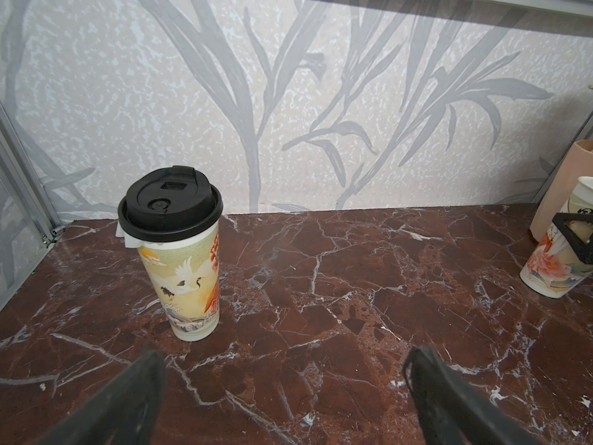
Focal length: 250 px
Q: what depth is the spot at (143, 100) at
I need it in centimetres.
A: 40.0 centimetres.
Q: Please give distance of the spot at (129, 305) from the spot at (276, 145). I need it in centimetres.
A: 35.3 centimetres.
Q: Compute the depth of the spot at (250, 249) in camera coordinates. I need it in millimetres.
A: 448 millimetres.
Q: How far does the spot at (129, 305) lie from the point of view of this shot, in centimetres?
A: 33.5 centimetres.
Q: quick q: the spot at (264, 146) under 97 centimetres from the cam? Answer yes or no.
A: Yes.
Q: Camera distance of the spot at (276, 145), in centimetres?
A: 49.7 centimetres.
